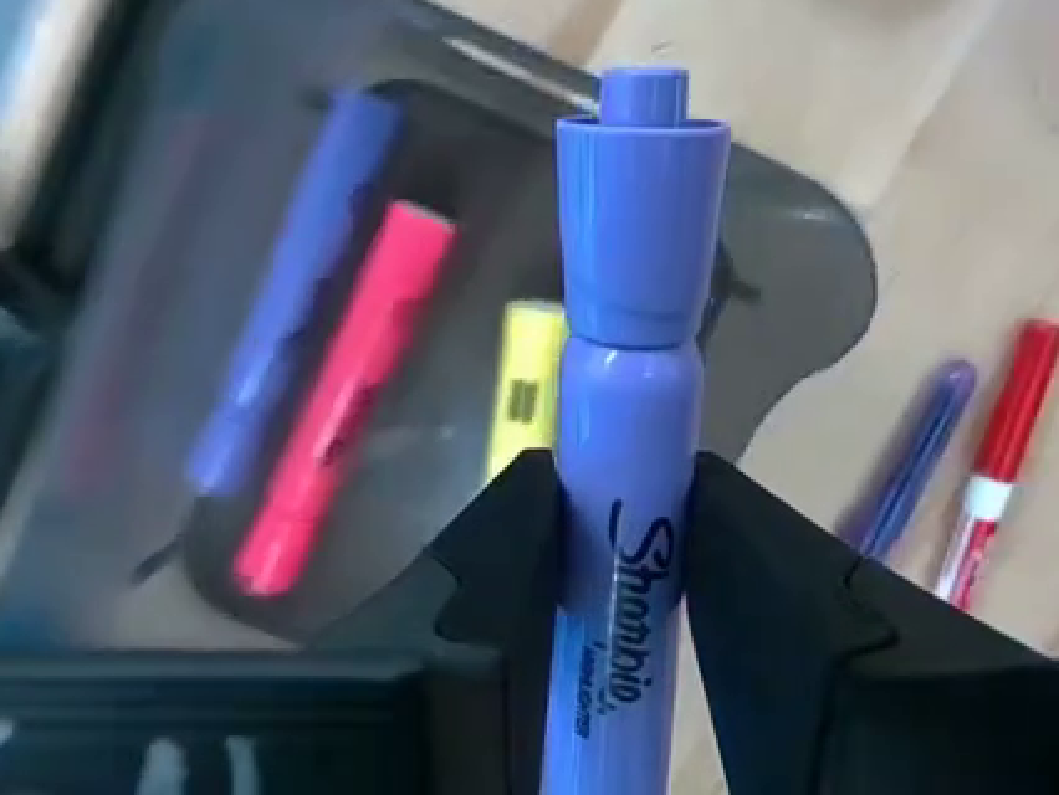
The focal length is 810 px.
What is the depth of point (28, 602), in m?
0.249
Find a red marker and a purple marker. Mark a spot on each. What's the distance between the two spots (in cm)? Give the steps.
Red marker: pixel (411, 247), depth ≈ 20.9 cm
Purple marker: pixel (642, 160), depth ≈ 8.0 cm
Gap across the image ≈ 4.7 cm
Depth gap = 20.9 - 8.0 = 12.9 cm
Distance = √(gap across the image² + depth gap²) = √(4.7² + 12.9²) = 13.7 cm
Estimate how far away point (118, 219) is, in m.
0.225
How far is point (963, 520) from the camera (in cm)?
23.4
